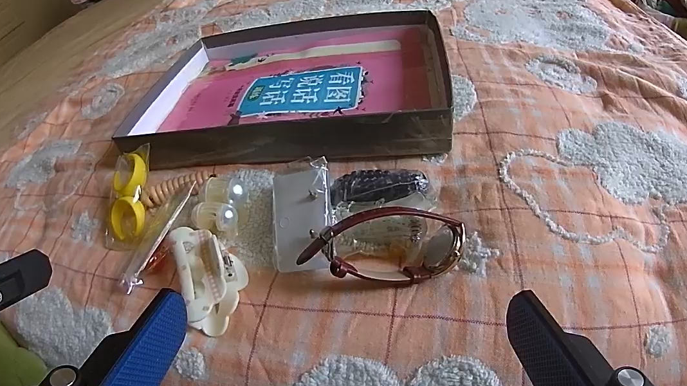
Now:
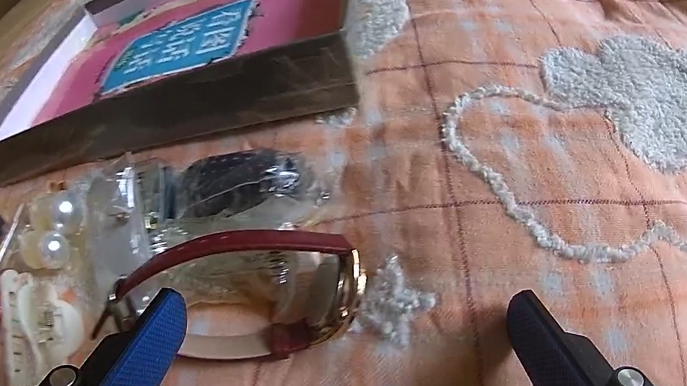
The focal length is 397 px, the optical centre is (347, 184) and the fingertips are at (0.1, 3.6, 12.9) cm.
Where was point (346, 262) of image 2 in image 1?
[456, 228]
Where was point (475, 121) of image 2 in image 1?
[517, 168]
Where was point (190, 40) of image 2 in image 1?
[316, 90]
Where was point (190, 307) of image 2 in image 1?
[345, 258]
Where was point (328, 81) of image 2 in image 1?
[436, 135]
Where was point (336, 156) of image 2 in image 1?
[435, 180]
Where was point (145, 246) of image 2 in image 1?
[329, 214]
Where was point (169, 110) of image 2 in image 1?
[327, 137]
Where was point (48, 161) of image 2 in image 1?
[193, 158]
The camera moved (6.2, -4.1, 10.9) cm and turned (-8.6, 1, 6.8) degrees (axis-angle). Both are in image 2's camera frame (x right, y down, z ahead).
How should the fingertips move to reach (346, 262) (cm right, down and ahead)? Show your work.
Same point in image 1: (456, 228)
Lens distortion: small
With the camera's turn undone = (456, 228) rotated by (8.6, -1, -6.8) degrees = (449, 156)
Parallax in y = 156 − 262 = -106 px
Pixels from centre = 156 − 184 = -28 px
Depth = (focal length × move down − pixels from centre × move ahead) / parallax = (397 × (-4.1) − (-28) × 10.9) / (-106) = (-1627.7 − (-305.2)) / (-106) = -1322.5 / (-106) = 12.5 cm
Right of the camera = (x − centre x) × depth / focal length = (346 − 347) × 12.5 / 397 = 0.0 cm
Down from the camera = (y − centre y) × depth / focal length = (262 − 184) × 12.5 / 397 = 2.5 cm
Offset = (right, down, depth) − fingertips = (0.0, 2.5, 12.5) − (0.1, 3.6, 12.9) = (-0.1, -1.1, -0.4) cm
Between the fingers? maybe
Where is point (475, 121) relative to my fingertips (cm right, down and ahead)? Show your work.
Same point in image 1: (517, 168)
Lens distortion: too large to triangulate
Depth ≈ 16.3 cm
Right of the camera ≈ 5.5 cm
Down from the camera ≈ -2.7 cm
Offset = (right, down, depth) − fingertips = (5.5, -2.7, 16.3) − (0.1, 3.6, 12.9) = (5.4, -6.3, 3.4) cm
Between the fingers? no
